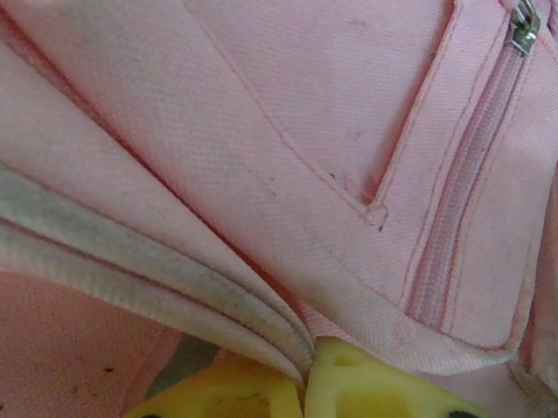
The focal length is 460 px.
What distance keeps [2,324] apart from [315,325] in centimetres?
5.5

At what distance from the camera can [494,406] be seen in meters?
0.144

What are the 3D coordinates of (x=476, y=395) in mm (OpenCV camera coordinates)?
(61, 57, 138)

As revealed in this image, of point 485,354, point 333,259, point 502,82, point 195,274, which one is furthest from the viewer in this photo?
point 502,82

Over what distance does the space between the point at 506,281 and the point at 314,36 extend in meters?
0.080

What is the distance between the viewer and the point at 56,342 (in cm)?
7.6

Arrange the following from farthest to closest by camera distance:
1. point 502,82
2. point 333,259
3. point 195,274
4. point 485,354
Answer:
point 502,82, point 485,354, point 333,259, point 195,274

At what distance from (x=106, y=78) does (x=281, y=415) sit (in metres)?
0.053

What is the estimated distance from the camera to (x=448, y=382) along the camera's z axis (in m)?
0.129

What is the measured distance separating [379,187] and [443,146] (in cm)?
2.5

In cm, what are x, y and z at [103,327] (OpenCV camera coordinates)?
(-2.9, 2.0, 7.7)

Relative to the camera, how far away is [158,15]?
0.065m

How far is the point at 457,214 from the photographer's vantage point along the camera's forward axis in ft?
0.370

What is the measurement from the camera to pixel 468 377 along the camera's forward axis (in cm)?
13.4

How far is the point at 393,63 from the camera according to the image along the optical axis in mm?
112

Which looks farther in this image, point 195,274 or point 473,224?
point 473,224

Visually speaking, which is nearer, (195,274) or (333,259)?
(195,274)

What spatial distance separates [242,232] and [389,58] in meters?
0.064

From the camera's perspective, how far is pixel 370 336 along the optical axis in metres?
0.093

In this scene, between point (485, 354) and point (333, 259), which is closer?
point (333, 259)

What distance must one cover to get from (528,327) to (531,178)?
0.048 meters

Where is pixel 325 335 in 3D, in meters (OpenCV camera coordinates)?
(0.009, 0.025, 0.090)

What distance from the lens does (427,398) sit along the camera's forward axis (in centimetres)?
6.7
